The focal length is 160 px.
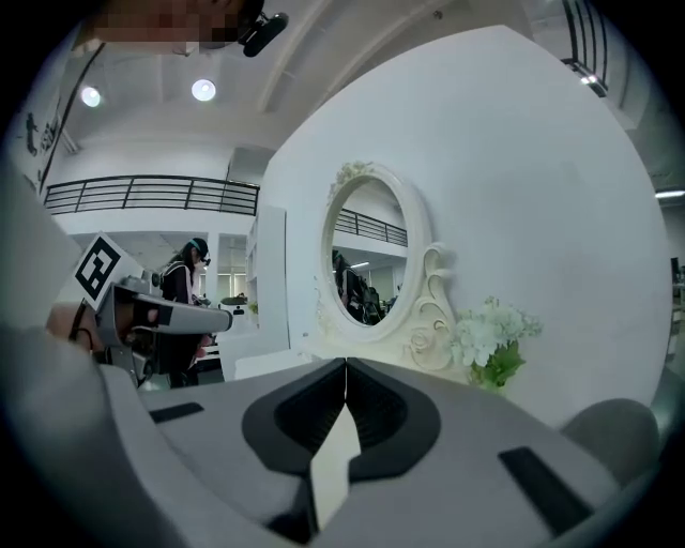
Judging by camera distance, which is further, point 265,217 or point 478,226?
point 265,217

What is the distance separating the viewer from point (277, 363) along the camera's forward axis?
674 mm

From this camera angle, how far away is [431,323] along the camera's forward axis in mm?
363

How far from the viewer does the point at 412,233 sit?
1.303 ft

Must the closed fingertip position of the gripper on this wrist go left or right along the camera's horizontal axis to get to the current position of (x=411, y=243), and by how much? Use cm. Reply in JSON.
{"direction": "right", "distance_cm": 18.1}

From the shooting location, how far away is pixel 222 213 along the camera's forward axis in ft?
8.708

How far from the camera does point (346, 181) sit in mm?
620

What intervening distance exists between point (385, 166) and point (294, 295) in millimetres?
991

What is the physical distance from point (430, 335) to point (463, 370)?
0.116m

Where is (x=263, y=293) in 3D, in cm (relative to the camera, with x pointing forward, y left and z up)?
(124.1, 66.5, -14.8)

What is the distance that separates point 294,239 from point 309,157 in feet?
2.078

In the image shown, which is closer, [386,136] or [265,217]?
[386,136]

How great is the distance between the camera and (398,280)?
481 mm

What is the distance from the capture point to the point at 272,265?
1.299 metres

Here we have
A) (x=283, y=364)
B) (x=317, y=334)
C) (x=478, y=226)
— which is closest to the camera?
(x=478, y=226)

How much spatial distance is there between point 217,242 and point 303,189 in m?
2.586

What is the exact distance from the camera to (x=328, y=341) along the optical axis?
72.2cm

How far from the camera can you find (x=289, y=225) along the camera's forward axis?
1.298m

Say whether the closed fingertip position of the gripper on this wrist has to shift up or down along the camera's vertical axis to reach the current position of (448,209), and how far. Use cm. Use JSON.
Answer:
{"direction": "up", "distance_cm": 22.1}

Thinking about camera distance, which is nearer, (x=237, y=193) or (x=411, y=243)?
(x=411, y=243)

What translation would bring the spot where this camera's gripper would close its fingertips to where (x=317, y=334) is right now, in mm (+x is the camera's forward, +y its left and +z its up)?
(693, 135, -250)

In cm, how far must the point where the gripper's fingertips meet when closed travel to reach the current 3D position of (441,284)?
34.1

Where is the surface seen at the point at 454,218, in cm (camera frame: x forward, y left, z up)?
(34.2, -26.9, 14.0)

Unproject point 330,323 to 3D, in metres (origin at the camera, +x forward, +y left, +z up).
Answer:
(0.726, 0.068, -0.221)

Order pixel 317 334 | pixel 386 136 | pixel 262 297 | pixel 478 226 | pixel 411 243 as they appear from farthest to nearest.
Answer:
pixel 262 297, pixel 317 334, pixel 386 136, pixel 411 243, pixel 478 226

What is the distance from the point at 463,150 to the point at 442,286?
36.7cm

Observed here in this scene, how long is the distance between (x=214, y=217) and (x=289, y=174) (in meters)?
2.316
